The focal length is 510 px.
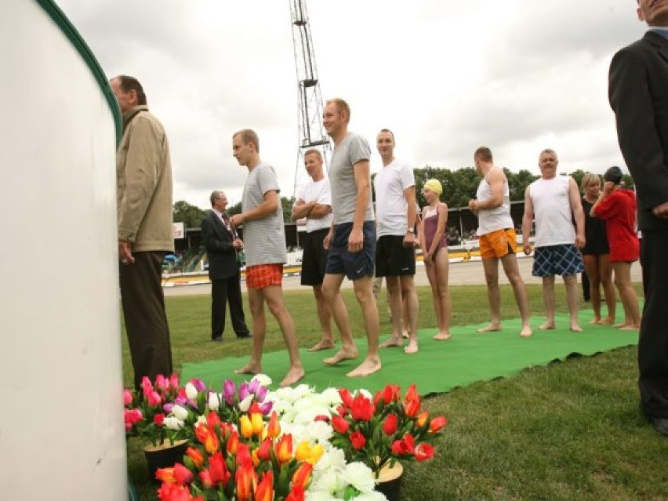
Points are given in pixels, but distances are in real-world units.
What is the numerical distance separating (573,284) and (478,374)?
95.8 inches

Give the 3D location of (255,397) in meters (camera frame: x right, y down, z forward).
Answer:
(-0.33, 0.62, 2.16)

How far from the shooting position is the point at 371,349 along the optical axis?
414 centimetres

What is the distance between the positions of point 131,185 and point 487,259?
4140 millimetres

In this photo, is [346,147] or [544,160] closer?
[346,147]

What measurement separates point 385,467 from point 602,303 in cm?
786

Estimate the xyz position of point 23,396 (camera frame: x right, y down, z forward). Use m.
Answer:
(-0.61, 0.29, 1.01)

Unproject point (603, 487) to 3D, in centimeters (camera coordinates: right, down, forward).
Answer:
(103, 91, 198)

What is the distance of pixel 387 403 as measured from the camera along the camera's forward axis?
2.04 metres

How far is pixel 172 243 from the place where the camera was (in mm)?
3535

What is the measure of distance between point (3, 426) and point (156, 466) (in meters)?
1.50

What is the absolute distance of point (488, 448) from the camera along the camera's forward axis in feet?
7.86

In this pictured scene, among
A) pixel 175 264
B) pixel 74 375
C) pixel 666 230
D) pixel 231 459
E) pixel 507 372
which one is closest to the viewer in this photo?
pixel 74 375

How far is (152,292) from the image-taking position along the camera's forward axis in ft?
10.6

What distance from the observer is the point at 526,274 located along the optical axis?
55.0 ft

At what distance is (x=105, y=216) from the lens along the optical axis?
147cm

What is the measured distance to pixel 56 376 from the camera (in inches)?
43.8

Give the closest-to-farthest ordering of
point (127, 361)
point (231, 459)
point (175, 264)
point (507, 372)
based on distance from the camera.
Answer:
point (231, 459)
point (507, 372)
point (127, 361)
point (175, 264)

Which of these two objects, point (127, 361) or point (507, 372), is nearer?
point (507, 372)

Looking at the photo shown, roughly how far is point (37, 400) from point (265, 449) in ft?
2.15

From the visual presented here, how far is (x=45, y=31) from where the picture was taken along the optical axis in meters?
1.13

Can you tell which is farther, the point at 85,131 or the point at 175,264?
the point at 175,264

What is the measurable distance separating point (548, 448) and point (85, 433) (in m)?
2.00
